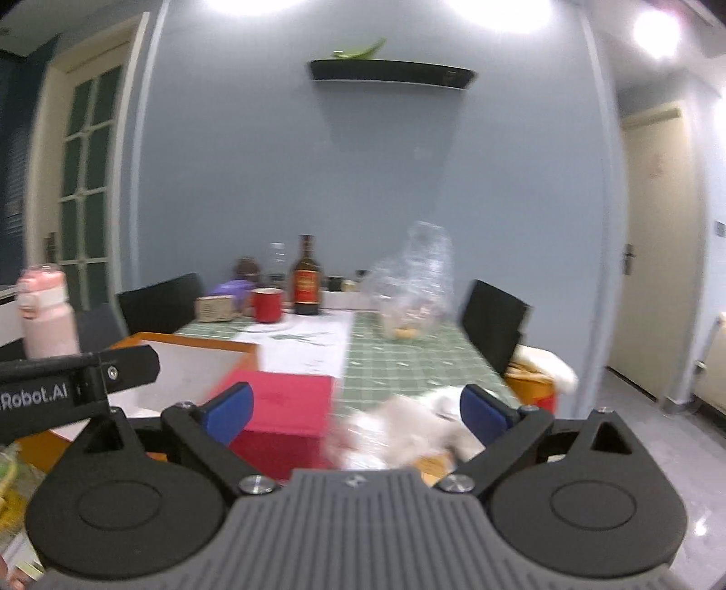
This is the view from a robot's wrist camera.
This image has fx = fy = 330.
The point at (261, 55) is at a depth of 100 cm.
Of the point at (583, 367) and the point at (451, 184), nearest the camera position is the point at (451, 184).
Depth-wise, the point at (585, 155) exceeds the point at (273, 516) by 103 cm.
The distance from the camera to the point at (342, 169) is 110 cm.
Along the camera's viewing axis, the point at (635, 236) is 195 cm out.
